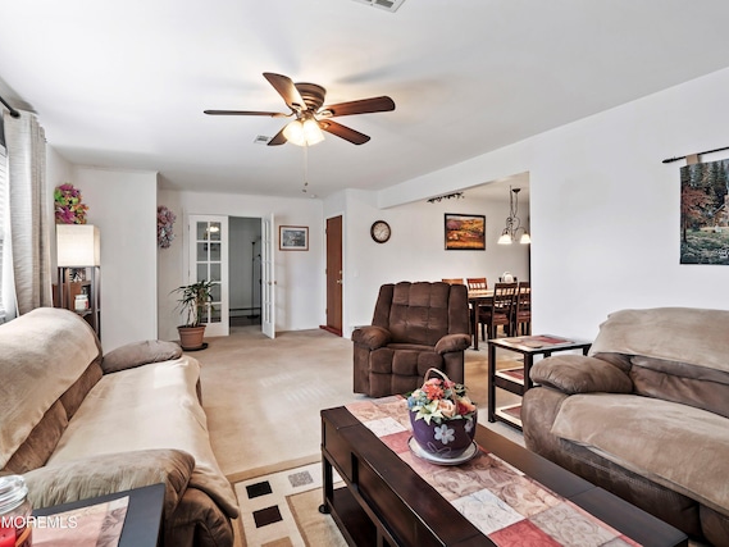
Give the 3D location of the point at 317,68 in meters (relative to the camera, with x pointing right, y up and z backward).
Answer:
(-0.28, 1.21, -2.33)

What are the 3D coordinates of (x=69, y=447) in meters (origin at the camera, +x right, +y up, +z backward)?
(-1.21, -0.72, -1.61)

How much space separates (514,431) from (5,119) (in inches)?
158

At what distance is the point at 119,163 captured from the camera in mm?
4449

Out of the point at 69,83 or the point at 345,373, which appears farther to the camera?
the point at 345,373

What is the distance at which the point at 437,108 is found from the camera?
2.96 metres

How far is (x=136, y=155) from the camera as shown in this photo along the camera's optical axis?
4156 mm

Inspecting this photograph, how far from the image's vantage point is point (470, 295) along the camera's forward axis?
568 cm

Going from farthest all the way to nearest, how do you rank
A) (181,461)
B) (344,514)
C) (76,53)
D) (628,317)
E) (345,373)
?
(345,373)
(628,317)
(76,53)
(344,514)
(181,461)

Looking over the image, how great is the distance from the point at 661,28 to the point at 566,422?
203 centimetres

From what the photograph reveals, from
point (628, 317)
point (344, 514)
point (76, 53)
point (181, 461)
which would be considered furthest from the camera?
point (628, 317)

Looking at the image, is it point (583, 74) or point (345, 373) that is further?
point (345, 373)

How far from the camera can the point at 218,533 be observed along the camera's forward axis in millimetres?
1226

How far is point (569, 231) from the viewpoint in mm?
3291

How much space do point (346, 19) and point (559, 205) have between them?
7.78 ft

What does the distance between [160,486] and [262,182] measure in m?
4.94

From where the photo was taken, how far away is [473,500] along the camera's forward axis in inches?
49.0

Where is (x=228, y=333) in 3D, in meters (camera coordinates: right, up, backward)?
(-2.27, -1.01, -6.57)

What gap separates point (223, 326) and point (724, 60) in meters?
6.44

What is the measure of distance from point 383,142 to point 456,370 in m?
2.22

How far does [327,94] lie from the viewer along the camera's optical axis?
2.67 m

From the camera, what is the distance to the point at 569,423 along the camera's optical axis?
2038mm

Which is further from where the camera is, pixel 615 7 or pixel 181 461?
pixel 615 7
